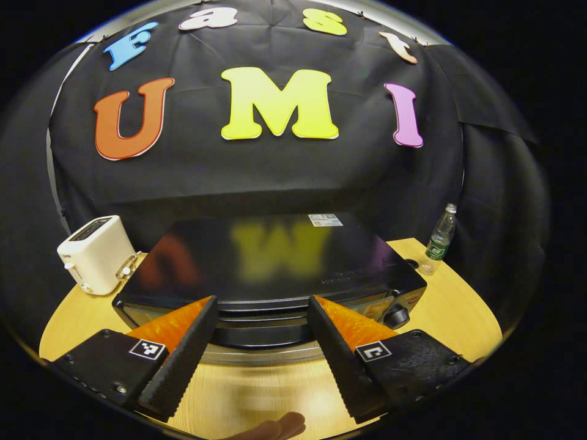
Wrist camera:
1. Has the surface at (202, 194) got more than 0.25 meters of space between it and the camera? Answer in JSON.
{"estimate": true}
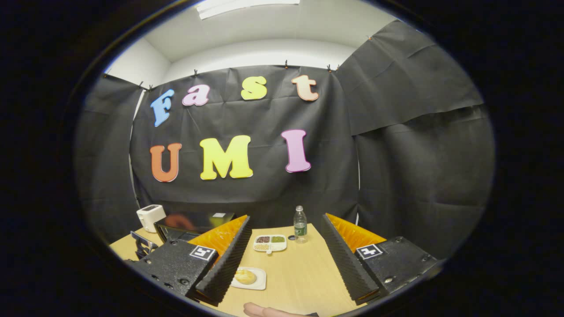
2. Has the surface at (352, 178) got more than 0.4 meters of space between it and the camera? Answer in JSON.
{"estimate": true}
